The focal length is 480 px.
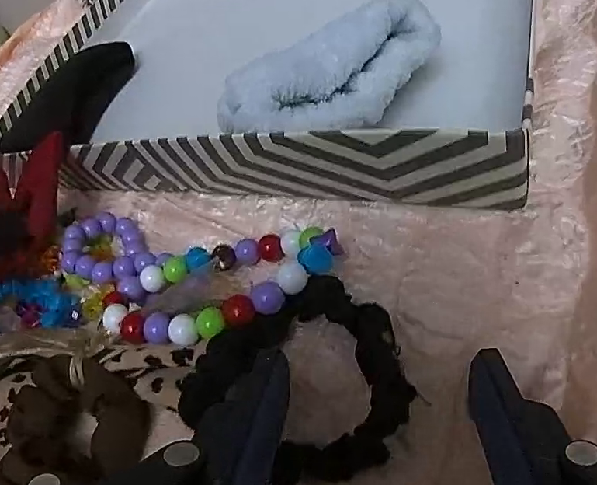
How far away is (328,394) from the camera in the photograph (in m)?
0.131

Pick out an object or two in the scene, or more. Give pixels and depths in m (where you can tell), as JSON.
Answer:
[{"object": "multicolour bracelet", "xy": [210, 312]}, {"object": "leopard scrunchie", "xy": [148, 362], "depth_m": 0.143}, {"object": "brown scrunchie", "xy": [71, 436], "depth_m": 0.147}, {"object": "black scrunchie", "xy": [350, 374], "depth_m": 0.132}, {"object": "light blue scrunchie", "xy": [334, 63], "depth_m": 0.155}, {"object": "striped box", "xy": [303, 164], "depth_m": 0.157}]

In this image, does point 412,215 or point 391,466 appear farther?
point 412,215

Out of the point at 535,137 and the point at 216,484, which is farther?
the point at 535,137

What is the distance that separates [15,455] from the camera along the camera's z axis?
135 mm

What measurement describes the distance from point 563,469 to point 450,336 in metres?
0.062

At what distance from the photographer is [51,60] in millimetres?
324

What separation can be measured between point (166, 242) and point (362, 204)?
87 millimetres

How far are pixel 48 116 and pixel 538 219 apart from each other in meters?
0.267

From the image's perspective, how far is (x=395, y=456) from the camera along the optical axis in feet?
0.373

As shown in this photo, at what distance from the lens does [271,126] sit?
0.153m

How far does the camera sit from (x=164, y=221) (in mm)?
208

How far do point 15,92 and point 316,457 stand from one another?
0.482 meters

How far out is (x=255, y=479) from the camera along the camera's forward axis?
80 millimetres

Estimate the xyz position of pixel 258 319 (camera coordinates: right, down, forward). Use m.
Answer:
(-0.012, 0.022, 0.137)

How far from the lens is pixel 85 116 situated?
0.275 m

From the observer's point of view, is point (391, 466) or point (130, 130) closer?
point (391, 466)

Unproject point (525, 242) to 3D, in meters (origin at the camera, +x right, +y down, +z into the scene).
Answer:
(0.068, 0.000, 0.134)
